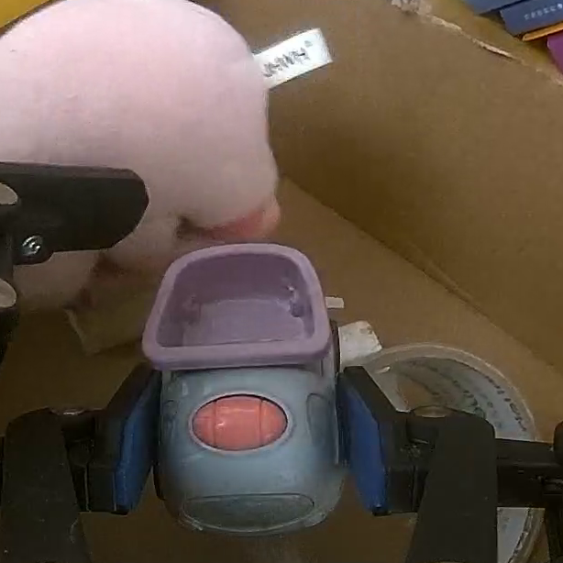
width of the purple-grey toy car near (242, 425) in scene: 30 mm
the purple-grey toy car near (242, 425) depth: 111 mm
